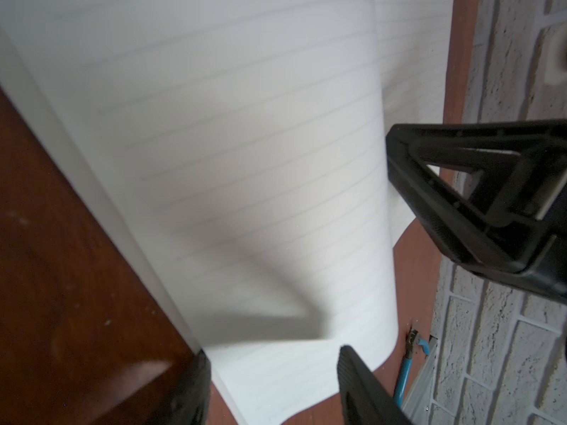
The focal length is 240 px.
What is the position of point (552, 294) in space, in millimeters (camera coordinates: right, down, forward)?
(108, 31, 97)

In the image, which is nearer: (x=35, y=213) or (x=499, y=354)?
(x=35, y=213)

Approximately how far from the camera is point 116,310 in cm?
7.0

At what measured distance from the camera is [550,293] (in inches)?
3.80

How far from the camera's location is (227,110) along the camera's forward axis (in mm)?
64

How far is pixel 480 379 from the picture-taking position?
1.437ft

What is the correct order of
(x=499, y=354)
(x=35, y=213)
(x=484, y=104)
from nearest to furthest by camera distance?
(x=35, y=213)
(x=484, y=104)
(x=499, y=354)

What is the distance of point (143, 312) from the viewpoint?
0.07m

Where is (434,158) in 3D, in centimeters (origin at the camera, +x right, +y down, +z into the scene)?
(8.0, -2.7, 12.8)

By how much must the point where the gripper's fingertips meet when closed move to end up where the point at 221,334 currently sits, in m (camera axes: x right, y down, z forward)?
(-0.024, -0.005, 0.003)

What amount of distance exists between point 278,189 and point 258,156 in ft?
0.04

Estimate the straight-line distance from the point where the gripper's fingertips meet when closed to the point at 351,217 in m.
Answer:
0.06

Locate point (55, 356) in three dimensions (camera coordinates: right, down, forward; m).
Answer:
(-0.061, 0.036, 0.062)

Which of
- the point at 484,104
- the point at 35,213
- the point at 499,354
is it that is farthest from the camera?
the point at 499,354

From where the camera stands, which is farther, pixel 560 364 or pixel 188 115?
pixel 560 364

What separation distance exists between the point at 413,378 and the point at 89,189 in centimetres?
48.7

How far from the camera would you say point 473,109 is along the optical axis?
0.35m

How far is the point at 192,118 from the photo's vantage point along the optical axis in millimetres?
62

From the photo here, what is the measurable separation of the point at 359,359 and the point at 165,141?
0.09 meters

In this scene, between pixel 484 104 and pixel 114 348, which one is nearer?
pixel 114 348

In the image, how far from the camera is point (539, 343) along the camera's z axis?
0.37 meters

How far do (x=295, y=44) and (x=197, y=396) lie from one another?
0.10 m

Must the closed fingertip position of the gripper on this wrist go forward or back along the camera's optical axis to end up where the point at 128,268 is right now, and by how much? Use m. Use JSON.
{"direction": "back", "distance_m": 0.024}

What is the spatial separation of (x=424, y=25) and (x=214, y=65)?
183mm

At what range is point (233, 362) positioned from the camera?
10.5 centimetres

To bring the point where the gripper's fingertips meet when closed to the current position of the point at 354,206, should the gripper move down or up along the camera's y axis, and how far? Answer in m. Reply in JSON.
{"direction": "up", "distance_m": 0.054}

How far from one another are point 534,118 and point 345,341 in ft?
1.27
